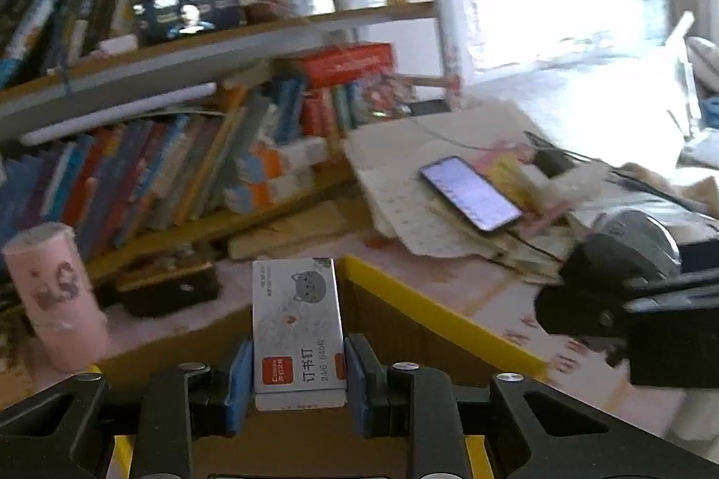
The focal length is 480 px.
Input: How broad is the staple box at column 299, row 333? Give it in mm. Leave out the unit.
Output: 29
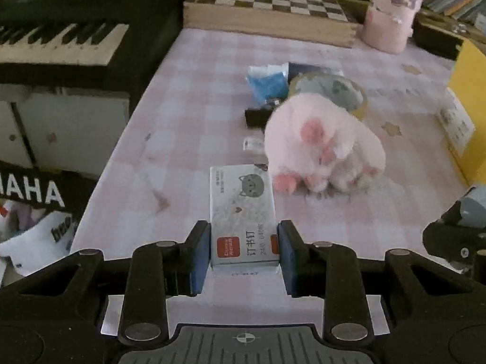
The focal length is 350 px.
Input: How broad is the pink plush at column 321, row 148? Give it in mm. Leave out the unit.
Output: 100
